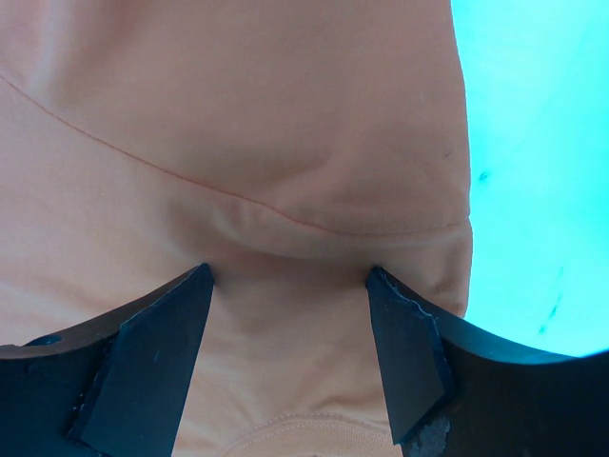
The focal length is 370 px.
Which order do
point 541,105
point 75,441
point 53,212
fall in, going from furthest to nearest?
point 53,212, point 541,105, point 75,441

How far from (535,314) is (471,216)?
0.176 ft

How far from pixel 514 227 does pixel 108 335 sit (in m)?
0.132

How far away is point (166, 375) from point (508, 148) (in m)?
0.127

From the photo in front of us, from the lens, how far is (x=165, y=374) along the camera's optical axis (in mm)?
103

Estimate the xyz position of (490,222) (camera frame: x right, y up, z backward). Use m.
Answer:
(0.067, 0.004, -0.134)

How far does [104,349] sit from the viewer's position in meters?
0.071

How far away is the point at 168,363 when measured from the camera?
105 mm

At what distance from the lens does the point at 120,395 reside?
7.7 centimetres

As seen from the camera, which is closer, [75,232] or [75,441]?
[75,441]

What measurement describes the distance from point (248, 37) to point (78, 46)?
0.058 metres

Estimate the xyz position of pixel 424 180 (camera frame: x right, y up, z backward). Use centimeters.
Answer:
(4.1, 1.8, -12.6)

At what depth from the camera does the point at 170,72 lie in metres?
0.121

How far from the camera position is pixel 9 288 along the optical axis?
0.540 ft

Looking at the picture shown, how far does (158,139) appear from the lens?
0.426 feet

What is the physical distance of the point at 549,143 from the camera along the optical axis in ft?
0.393

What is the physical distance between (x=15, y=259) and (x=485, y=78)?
0.639 ft

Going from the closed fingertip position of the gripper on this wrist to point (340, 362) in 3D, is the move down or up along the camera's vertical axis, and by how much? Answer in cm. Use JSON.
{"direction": "down", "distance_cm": 4.1}

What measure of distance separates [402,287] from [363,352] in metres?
0.055

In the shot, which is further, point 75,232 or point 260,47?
point 75,232

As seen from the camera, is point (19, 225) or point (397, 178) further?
point (19, 225)

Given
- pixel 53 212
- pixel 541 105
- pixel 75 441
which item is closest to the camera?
pixel 75 441

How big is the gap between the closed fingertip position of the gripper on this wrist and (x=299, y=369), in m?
0.050

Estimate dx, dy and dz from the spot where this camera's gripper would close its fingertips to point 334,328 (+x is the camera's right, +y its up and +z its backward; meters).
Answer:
(0.019, -0.024, -0.010)

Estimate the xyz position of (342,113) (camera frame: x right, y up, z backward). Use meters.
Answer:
(0.012, 0.039, -0.122)

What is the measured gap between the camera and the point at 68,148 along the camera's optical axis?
0.450ft

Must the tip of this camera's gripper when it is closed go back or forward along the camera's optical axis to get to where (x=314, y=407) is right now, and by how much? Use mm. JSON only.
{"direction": "forward", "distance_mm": 28}
